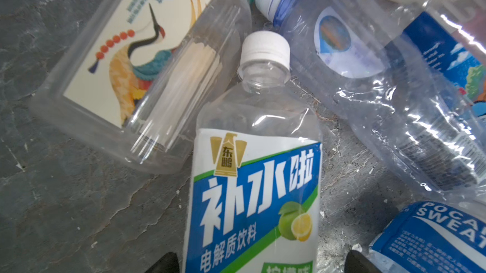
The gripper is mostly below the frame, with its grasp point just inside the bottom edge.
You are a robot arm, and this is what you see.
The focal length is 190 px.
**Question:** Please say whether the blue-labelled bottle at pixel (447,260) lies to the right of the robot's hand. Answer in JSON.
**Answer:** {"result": true}

